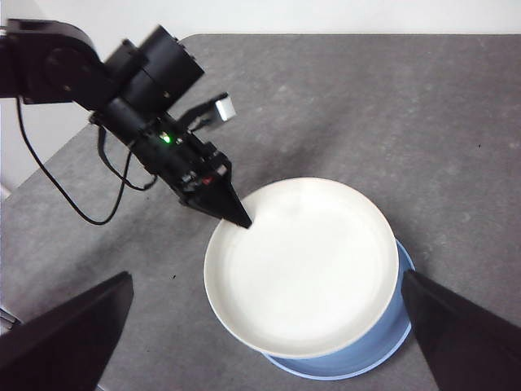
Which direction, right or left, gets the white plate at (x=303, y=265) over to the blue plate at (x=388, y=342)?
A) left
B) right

B

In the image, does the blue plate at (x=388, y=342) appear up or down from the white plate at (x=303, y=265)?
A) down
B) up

A

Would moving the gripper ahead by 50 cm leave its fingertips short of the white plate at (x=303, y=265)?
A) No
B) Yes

A

